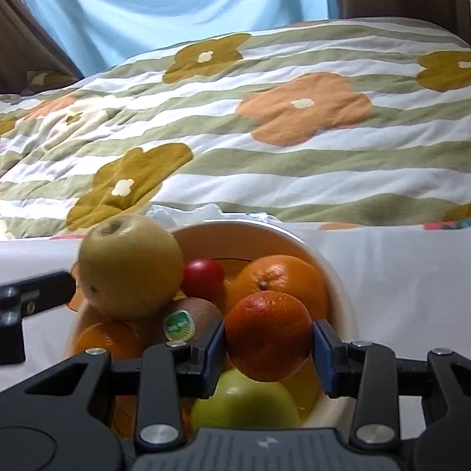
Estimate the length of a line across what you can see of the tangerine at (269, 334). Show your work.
Real size ≈ 3.4 cm
Opposite edges: (269, 291), (269, 382)
Apparent size = 382 - 291 = 91 px
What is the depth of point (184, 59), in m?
1.05
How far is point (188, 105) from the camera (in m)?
0.86
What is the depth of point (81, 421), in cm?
5.6
